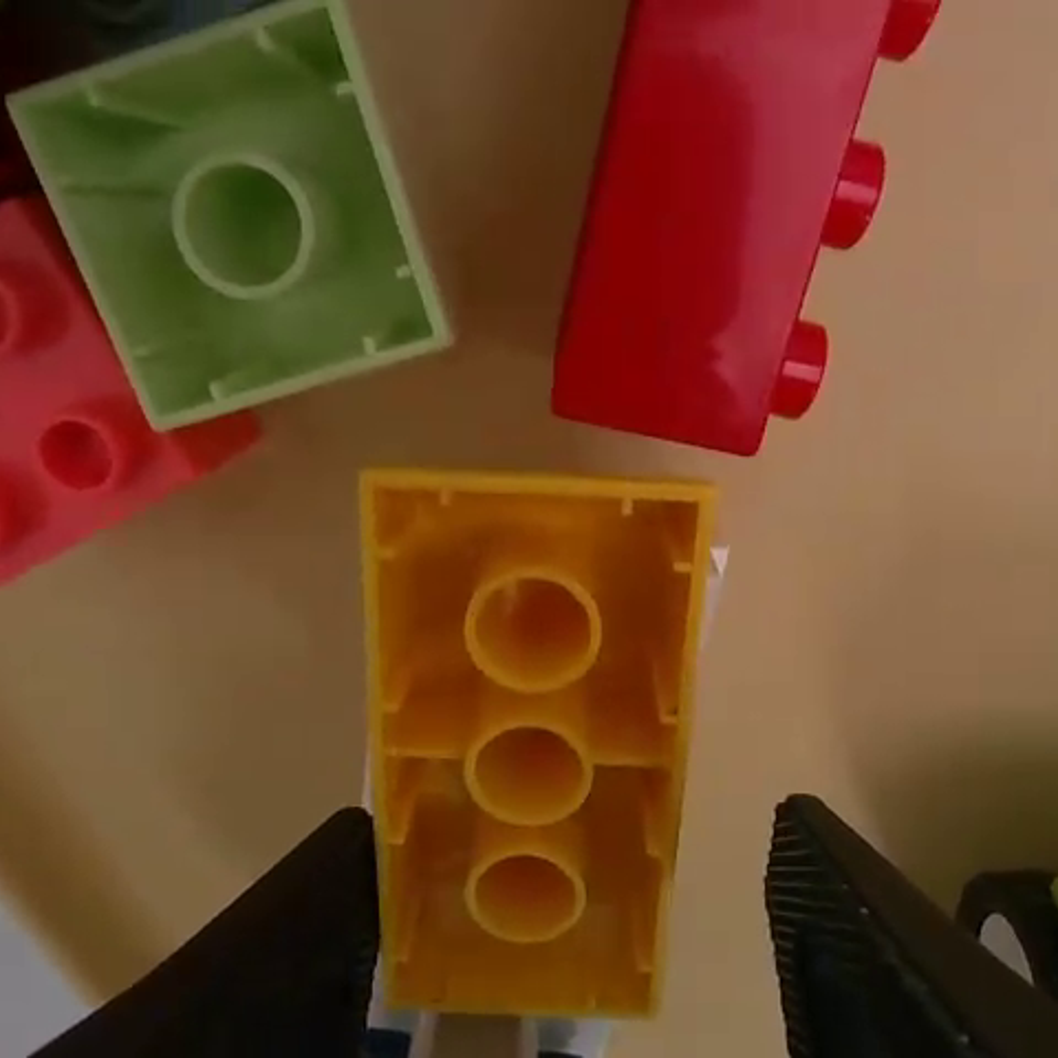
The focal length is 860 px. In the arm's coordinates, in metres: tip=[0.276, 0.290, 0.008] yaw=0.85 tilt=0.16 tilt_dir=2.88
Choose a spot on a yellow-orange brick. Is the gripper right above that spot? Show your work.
Yellow-orange brick: at (530, 772)
Where the gripper would land: (578, 849)
Error right in the picture ≈ -0.006 m
Error up in the picture ≈ 0.010 m
Picture right, in the arm's axes = (cos(yaw), sin(yaw)) = (cos(0.85), sin(0.85)) = (0.660, 0.751)
Picture up, in the arm's axes = (-sin(yaw), cos(yaw)) = (-0.751, 0.660)
Move = error right * picture right + error up * picture up = -0.006 * (0.660, 0.751) + 0.010 * (-0.751, 0.660) = (-0.011, 0.002) m
Target = tip + move = (0.276, 0.290) + (-0.011, 0.002) = (0.265, 0.292) m
Length of the move = sqrt((-0.011)^2 + 0.002^2) = 0.011 m
Lined up (within 0.02 m)? 0.011 < 0.02, so yes
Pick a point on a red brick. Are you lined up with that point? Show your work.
Red brick: at (699, 210)
Where the gripper would land: (578, 849)
Error right in the picture ≈ 0.011 m
Error up in the picture ≈ 0.067 m
Picture right, in the arm's axes = (cos(yaw), sin(yaw)) = (cos(0.85), sin(0.85)) = (0.660, 0.751)
Picture up, in the arm's axes = (-sin(yaw), cos(yaw)) = (-0.751, 0.660)
Move = error right * picture right + error up * picture up = 0.011 * (0.660, 0.751) + 0.067 * (-0.751, 0.660) = (-0.043, 0.052) m
Target = tip + move = (0.276, 0.290) + (-0.043, 0.052) = (0.233, 0.342) m
Length of the move = sqrt((-0.043)^2 + 0.052^2) = 0.067 m
Lined up (within 0.02 m)? 0.067 >= 0.02, so no
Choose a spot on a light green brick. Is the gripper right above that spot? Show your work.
Light green brick: at (347, 274)
Where the gripper would land: (578, 849)
Error right in the picture ≈ -0.024 m
Error up in the picture ≈ 0.062 m
Picture right, in the arm's axes = (cos(yaw), sin(yaw)) = (cos(0.85), sin(0.85)) = (0.660, 0.751)
Picture up, in the arm's axes = (-sin(yaw), cos(yaw)) = (-0.751, 0.660)
Move = error right * picture right + error up * picture up = -0.024 * (0.660, 0.751) + 0.062 * (-0.751, 0.660) = (-0.062, 0.023) m
Target = tip + move = (0.276, 0.290) + (-0.062, 0.023) = (0.214, 0.313) m
Length of the move = sqrt((-0.062)^2 + 0.023^2) = 0.066 m
Lined up (within 0.02 m)? 0.066 >= 0.02, so no
